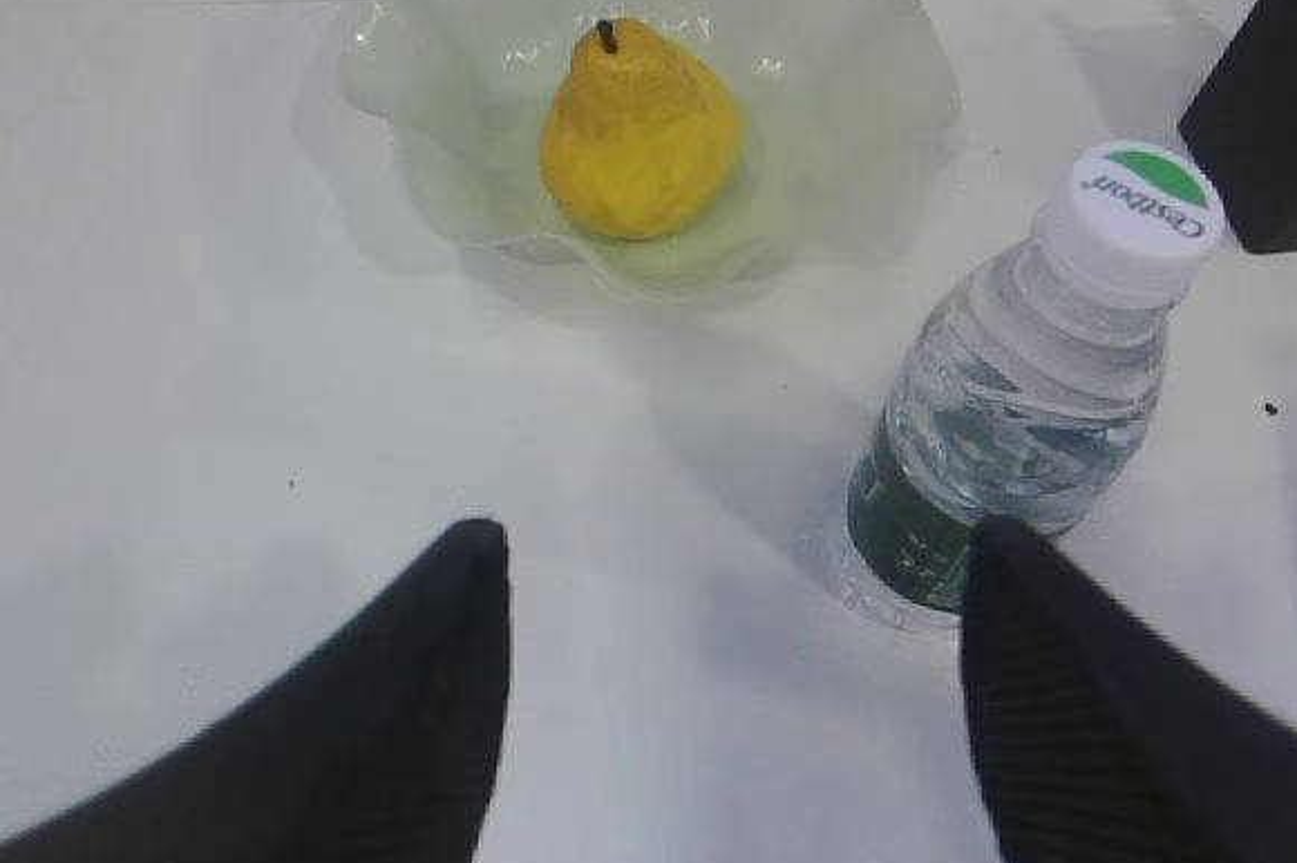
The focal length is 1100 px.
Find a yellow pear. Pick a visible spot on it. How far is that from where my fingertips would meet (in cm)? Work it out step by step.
Where the fingertips would meet: at (741, 630), depth ≈ 12.0 cm
Yellow pear: at (642, 124), depth ≈ 36.5 cm
Ahead = object depth - fingertip depth = 36.5 - 12.0 = 24.5 cm
Right of the fingertips ≈ -2.7 cm
Down from the fingertips ≈ -9.6 cm
Total distance = sqrt(ahead^2 + right^2 + down^2) = sqrt(24.5^2 + (-2.7)^2 + (-9.6)^2) = 26.5 cm
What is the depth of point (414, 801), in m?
0.09
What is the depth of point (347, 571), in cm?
33.5
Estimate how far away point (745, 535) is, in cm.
35.4
